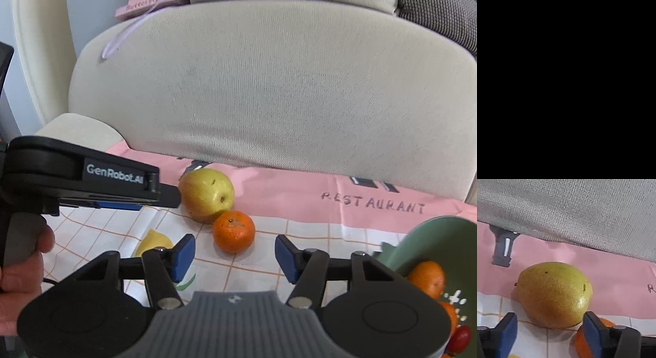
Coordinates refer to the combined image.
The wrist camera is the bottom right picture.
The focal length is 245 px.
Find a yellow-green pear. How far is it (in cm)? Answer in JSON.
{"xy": [554, 294], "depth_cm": 19.7}
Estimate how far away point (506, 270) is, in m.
0.248
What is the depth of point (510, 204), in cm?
30.5
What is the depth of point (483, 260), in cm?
25.0
